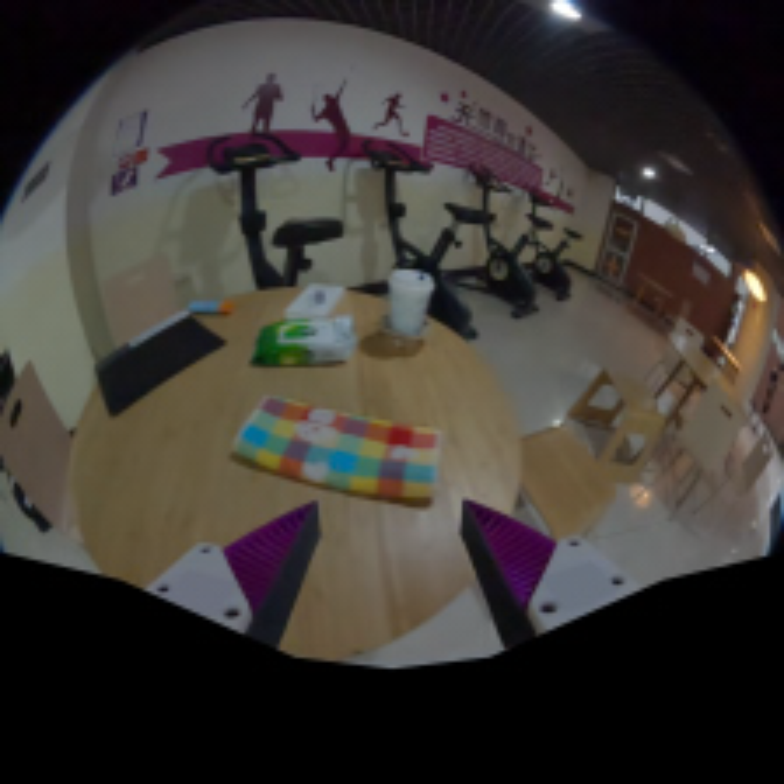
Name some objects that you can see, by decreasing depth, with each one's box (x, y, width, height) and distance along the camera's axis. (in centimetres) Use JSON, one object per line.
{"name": "black exercise bike", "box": [522, 196, 59, 105], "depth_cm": 387.4}
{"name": "black exercise bike", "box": [458, 164, 81, 154], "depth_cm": 309.7}
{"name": "black exercise bike", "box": [364, 140, 130, 200], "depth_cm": 215.2}
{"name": "wooden chair", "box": [598, 410, 67, 73], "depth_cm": 143.1}
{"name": "wooden chair", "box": [567, 371, 87, 59], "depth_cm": 129.6}
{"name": "black exercise bike", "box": [206, 133, 137, 157], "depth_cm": 119.2}
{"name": "wooden chair", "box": [522, 427, 94, 112], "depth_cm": 85.5}
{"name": "white cup", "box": [388, 270, 46, 66], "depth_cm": 57.9}
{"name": "green wet wipes pack", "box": [252, 315, 105, 53], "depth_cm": 57.0}
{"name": "colorful checkered cloth", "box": [234, 396, 207, 104], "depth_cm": 41.8}

